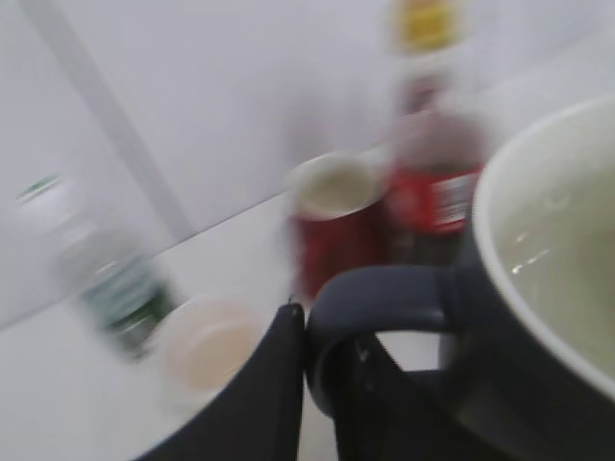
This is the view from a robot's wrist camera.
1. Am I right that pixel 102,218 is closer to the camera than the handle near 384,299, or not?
no
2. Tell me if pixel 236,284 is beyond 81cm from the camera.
no
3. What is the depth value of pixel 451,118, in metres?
0.245m from the camera.
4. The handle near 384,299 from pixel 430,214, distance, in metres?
About 0.188m, straight-line.
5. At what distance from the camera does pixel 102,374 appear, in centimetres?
37.9cm, roughly.
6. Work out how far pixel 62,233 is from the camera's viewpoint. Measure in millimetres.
Roughly 286mm from the viewpoint.
